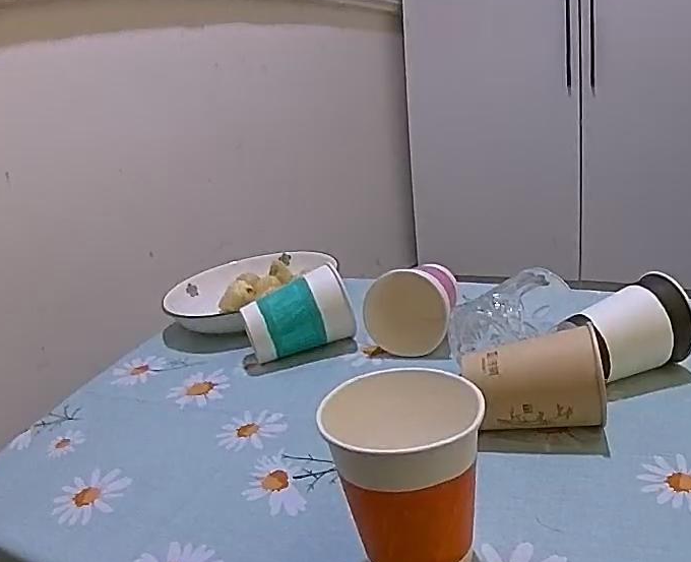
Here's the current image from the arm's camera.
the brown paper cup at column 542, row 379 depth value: 363 mm.
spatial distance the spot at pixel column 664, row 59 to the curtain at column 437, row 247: No curtain visible.
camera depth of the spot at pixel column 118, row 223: 973 mm.
